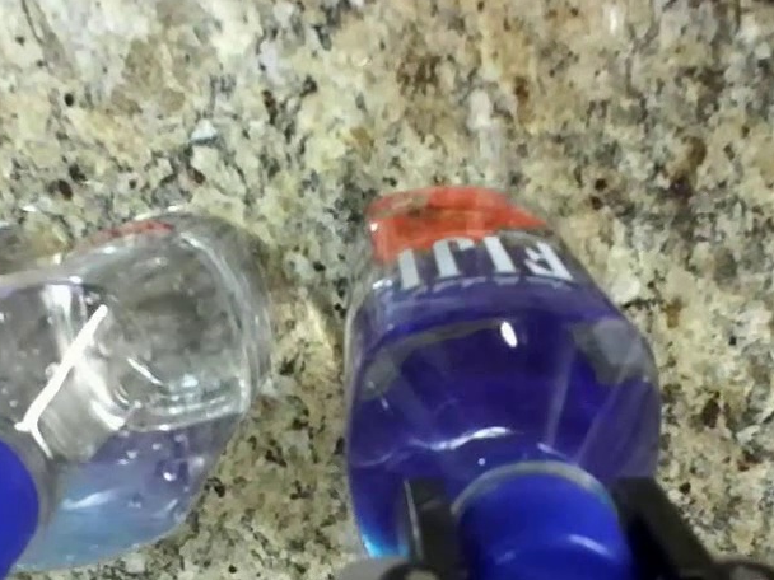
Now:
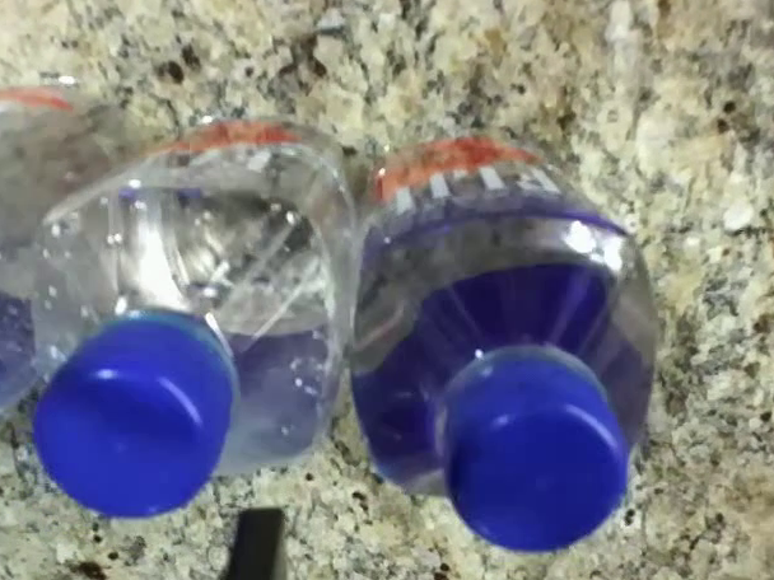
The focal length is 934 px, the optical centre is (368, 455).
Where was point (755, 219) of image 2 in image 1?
[643, 291]
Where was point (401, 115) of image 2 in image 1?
[281, 214]
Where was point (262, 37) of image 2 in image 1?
[142, 151]
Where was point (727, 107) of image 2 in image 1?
[598, 184]
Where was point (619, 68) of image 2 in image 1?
[485, 154]
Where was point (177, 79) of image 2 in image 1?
[67, 196]
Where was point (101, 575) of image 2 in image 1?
out of view
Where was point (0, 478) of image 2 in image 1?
out of view
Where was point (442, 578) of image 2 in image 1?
out of view
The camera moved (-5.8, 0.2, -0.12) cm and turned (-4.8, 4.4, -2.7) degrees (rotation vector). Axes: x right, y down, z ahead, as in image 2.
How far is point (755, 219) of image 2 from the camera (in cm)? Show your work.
Same point in image 1: (643, 291)
Lens distortion: small
Without the rotation = (643, 291) rotated by (4.8, -4.4, 2.7) degrees = (580, 225)
Shift in x = 580 - 755 = -175 px
Pixels from centre = 580 - 368 = 212 px
Depth = (focal length * move right - pixels from centre * move ahead) / shift = (934 * (-5.8) - 212 * (-0.12)) / (-175) = (-5417.2 - (-25.44)) / (-175) = -5391.76 / (-175) = 30.8 cm
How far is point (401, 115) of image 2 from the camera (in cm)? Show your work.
Same point in image 1: (281, 214)
Lens distortion: small
Without the rotation = (281, 214) rotated by (4.8, -4.4, 2.7) degrees = (219, 120)
Shift in x = 219 - 401 = -182 px
Pixels from centre = 219 - 368 = -149 px
Depth = (focal length * move right - pixels from centre * move ahead) / shift = (934 * (-5.8) - (-149) * (-0.12)) / (-182) = (-5417.2 - 17.88) / (-182) = -5435.08 / (-182) = 29.9 cm
